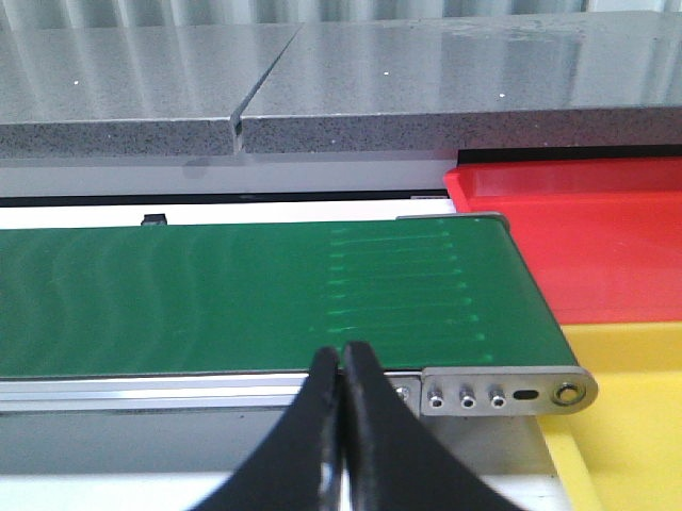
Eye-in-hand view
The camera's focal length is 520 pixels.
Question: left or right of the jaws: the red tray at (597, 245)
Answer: right

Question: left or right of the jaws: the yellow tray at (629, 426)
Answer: right

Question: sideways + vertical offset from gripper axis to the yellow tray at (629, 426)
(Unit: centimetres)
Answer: right: 16.1 centimetres and down: 13.1 centimetres

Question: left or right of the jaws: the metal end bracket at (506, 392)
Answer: right

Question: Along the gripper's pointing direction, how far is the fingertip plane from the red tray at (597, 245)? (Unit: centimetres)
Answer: 33.9 centimetres

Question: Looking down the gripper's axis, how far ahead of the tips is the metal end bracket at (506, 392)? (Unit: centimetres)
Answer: 10.9 centimetres

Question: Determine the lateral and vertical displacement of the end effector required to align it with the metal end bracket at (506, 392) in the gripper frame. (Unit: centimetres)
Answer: right: 7.5 centimetres and down: 8.1 centimetres

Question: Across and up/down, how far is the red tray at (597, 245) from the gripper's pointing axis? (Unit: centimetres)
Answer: right: 22.3 centimetres and down: 9.4 centimetres

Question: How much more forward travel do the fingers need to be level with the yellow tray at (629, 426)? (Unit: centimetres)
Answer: 14.7 centimetres

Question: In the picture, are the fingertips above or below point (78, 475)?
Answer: above

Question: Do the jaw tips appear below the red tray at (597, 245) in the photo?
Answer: yes

